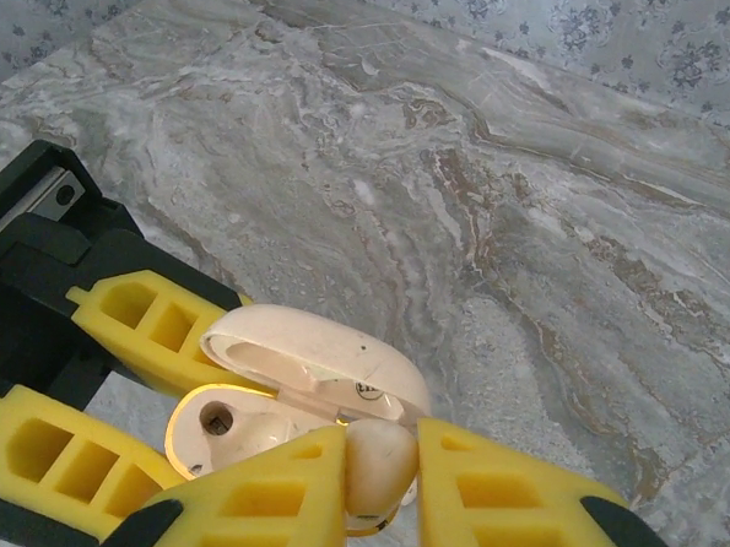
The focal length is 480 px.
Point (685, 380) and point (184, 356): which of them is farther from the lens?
Point (685, 380)
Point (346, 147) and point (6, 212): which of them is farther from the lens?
Point (346, 147)
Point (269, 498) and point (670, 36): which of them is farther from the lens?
Point (670, 36)
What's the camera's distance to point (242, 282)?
Roughly 377 mm
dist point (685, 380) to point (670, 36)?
Roughly 332 mm
